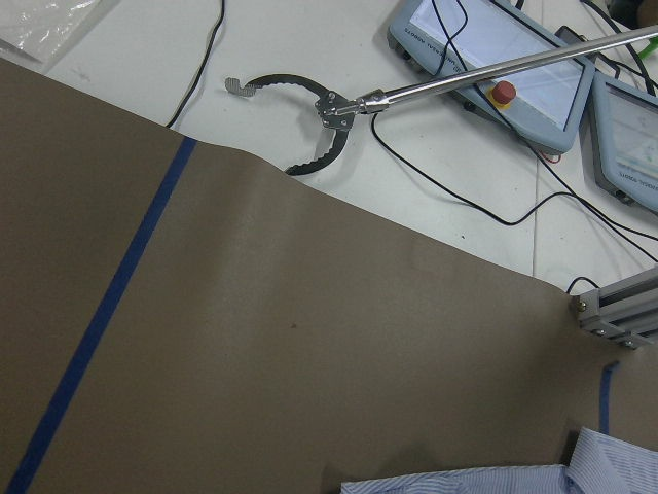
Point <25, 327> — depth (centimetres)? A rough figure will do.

28 centimetres

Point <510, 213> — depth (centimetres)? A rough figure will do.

61 centimetres

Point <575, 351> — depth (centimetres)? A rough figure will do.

42 centimetres

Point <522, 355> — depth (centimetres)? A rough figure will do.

40 centimetres

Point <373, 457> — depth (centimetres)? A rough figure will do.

32 centimetres

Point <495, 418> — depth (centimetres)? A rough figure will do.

37 centimetres

